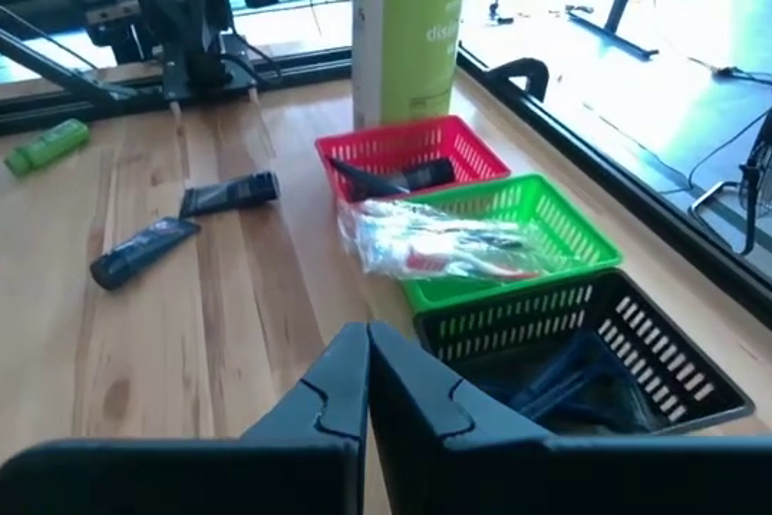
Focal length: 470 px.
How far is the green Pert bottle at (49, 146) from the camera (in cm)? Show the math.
Physical size ≈ 10.0 cm
Opposite edges: (9, 168), (86, 126)
Size in the image = √((86 − 9)² + (168 − 126)²) = 88 px
Depth = focal length × physical size ÷ size in the image = 470 × 10.0 ÷ 88 = 53.4 cm
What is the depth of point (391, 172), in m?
0.47
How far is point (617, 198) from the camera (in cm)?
45.1
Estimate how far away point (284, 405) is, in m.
0.07
